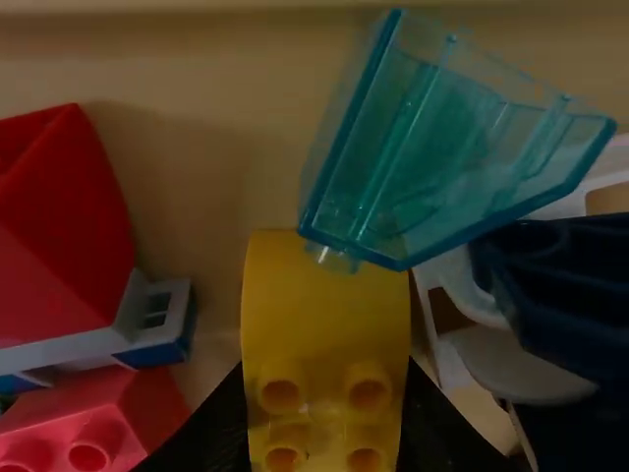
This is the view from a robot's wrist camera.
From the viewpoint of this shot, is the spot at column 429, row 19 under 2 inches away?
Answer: No.
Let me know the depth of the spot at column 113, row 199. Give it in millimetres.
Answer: Looks like 77 millimetres.
